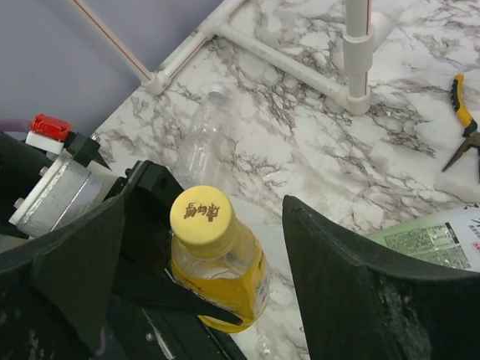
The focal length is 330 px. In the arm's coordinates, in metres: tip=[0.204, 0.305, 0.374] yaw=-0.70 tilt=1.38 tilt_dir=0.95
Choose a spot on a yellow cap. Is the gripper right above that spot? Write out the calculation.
Yellow cap: at (201, 215)
Spot straight below the gripper: (204, 206)
Gap right in the picture ≈ -0.001 m
Gap up in the picture ≈ -0.005 m
Picture right, in the arm's axes = (cos(yaw), sin(yaw)) = (cos(-0.70), sin(-0.70)) = (0.765, -0.644)
Picture up, in the arm's axes = (-sin(yaw), cos(yaw)) = (0.644, 0.765)
Move = gap right × picture right + gap up × picture up = -0.001 × (0.765, -0.644) + (-0.005) × (0.644, 0.765) = (-0.004, -0.003) m
New position = tip + move = (0.204, 0.305) + (-0.004, -0.003) = (0.200, 0.302) m
Length of the move = √((-0.004)² + (-0.003)²) = 0.005 m
Lined up (within 0.02 m)? 0.005 < 0.02, so yes
